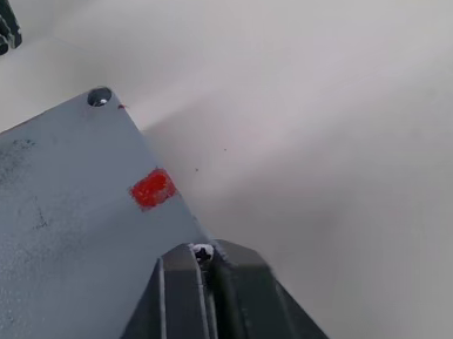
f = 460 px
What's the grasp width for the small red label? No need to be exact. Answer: Roughly 1 cm.
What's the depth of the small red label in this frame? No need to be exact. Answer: Roughly 12 cm.
